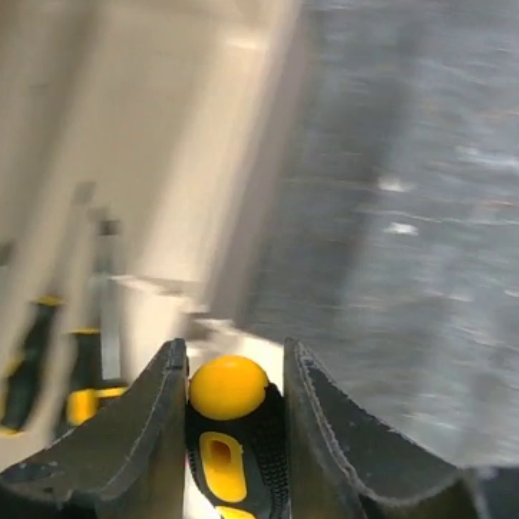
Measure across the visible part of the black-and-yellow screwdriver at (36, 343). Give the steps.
Actual span ≈ 15.9 cm
Edge pixels: (7, 434), (90, 184)
Span in the image = √((90 − 7)² + (434 − 184)²) = 263 px
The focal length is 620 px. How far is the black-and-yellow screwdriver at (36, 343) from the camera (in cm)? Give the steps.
Distance = focal length × actual span / span in the image = 620 × 15.9 / 263 = 37.5 cm
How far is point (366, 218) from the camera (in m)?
0.335
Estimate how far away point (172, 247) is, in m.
0.365
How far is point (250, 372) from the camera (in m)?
0.132
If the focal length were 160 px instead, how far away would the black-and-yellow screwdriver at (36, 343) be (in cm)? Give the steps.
Distance = focal length × actual span / span in the image = 160 × 15.9 / 263 = 9.7 cm
